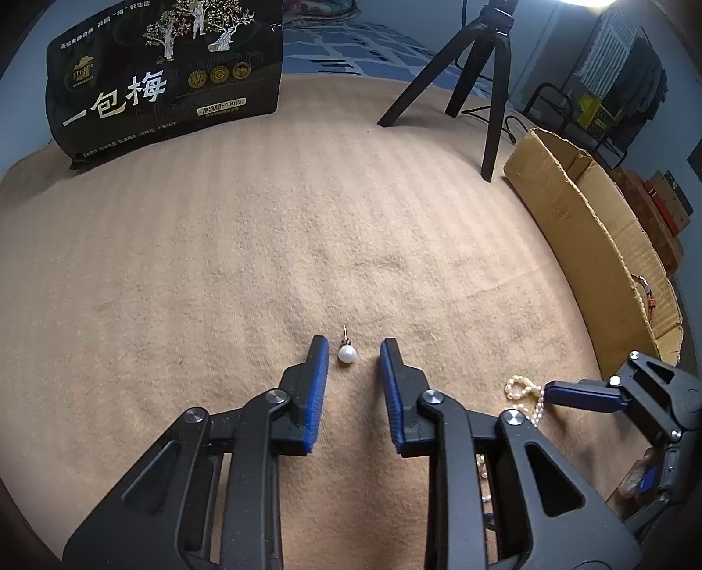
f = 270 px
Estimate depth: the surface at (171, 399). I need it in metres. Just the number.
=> 0.097
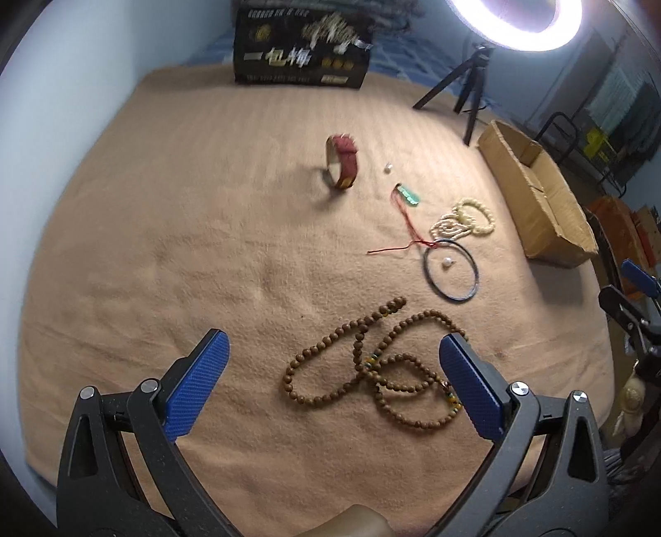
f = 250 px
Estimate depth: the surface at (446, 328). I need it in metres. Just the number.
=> 0.214
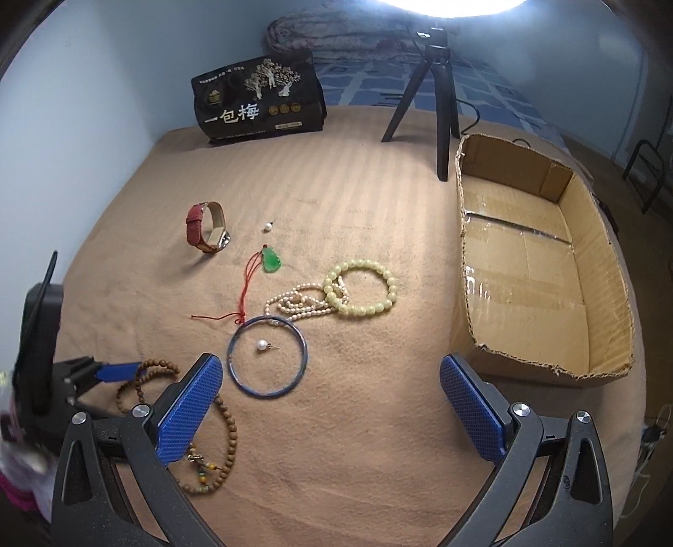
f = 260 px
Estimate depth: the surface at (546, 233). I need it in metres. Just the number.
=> 0.218
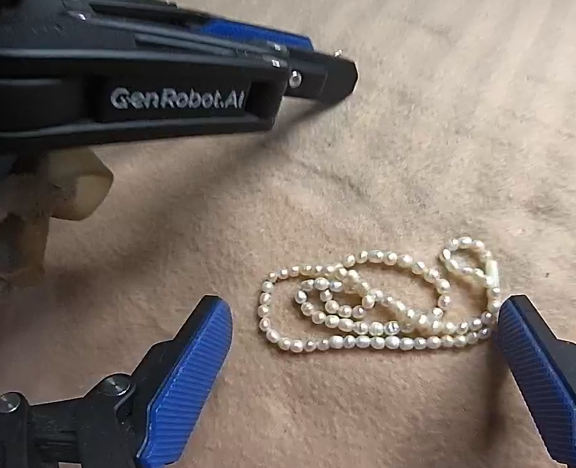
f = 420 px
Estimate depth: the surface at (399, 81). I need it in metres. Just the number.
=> 0.159
